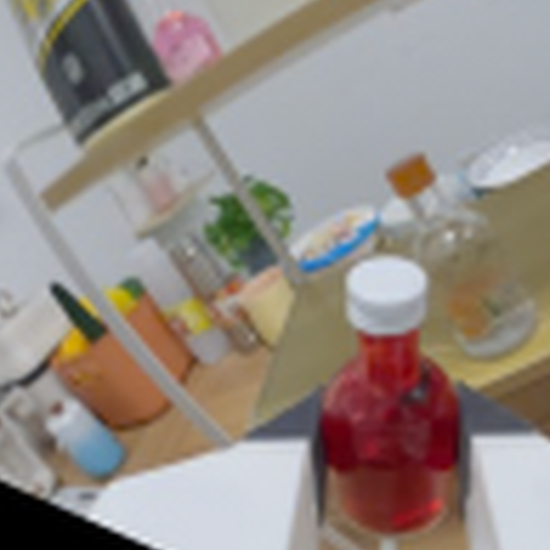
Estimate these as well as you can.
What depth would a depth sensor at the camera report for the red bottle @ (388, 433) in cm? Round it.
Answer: approx. 11 cm
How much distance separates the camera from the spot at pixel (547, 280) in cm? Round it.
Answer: approx. 22 cm
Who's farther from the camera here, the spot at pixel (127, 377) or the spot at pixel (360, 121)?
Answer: the spot at pixel (360, 121)
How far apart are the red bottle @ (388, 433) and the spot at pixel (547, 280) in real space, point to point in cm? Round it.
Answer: approx. 16 cm
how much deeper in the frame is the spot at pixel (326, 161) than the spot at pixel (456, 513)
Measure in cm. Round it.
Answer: approx. 171 cm
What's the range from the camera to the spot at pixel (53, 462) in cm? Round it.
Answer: approx. 80 cm
